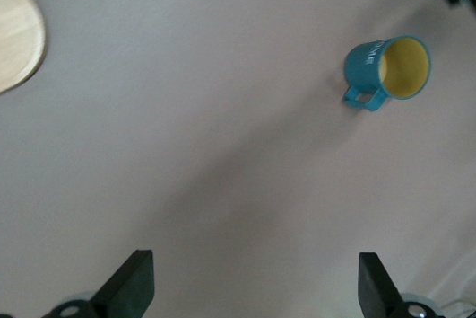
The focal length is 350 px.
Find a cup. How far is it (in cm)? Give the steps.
Position in the image: (388, 68)
Edge pixels: (348, 81), (430, 64)
Apparent size = sqrt((430 - 348)^2 + (81 - 64)^2) = 84 px
True size: about 11.2 cm
Distance from the camera = focal length * true size / apparent size = 350 * 11.2 / 84 = 46.7 cm
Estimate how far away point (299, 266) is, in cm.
54.2
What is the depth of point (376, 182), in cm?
56.4
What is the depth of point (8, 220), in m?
0.412
